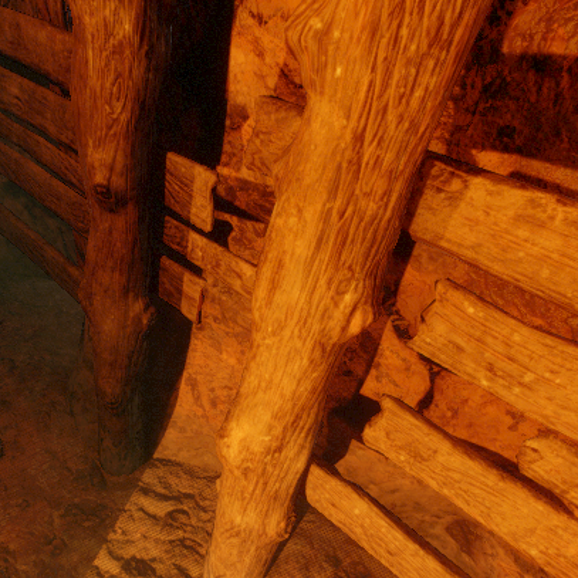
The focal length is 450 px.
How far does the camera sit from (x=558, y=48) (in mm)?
1487

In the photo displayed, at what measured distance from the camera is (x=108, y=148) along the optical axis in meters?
1.82

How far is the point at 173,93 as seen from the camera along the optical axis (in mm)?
2299

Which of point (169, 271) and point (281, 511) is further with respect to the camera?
point (169, 271)

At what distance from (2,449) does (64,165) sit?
188cm

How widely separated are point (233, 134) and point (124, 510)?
2.31m

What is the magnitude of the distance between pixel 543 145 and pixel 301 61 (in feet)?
3.01

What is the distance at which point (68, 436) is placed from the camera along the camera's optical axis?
2986 mm

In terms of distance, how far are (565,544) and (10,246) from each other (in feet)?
15.9

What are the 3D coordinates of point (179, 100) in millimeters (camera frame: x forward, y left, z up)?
(2300, 547, 896)

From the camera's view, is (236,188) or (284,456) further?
(236,188)

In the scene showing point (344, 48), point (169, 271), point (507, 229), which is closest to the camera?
point (344, 48)

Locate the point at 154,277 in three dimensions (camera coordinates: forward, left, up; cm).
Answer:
(233, 71, 5)

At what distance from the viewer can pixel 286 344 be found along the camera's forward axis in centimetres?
146

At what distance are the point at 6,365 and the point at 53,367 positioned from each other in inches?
13.9

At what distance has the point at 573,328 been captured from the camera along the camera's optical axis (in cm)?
177

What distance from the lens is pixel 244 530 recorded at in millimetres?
1965

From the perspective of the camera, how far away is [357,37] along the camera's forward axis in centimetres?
104

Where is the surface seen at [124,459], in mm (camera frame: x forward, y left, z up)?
(2767, 1091, -1128)

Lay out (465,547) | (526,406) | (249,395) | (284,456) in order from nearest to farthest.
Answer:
1. (526,406)
2. (249,395)
3. (284,456)
4. (465,547)

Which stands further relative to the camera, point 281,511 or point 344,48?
point 281,511

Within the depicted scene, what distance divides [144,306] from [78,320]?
2.22 metres

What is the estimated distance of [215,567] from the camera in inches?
87.0
